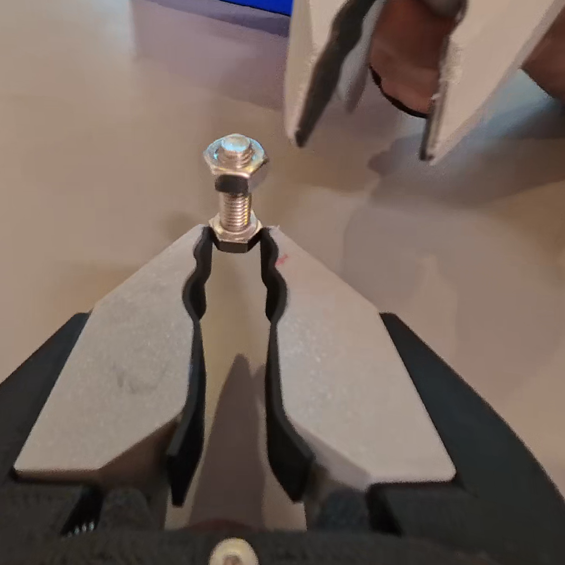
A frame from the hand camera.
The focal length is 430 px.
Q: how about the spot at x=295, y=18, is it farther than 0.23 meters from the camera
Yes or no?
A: No.
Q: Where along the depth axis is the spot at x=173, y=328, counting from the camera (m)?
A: 0.089
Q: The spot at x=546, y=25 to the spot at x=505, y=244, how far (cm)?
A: 14.1
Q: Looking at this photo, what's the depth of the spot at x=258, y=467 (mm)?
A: 164
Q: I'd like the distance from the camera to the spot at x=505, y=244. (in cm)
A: 23.9
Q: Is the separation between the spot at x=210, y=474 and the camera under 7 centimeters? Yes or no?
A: No.
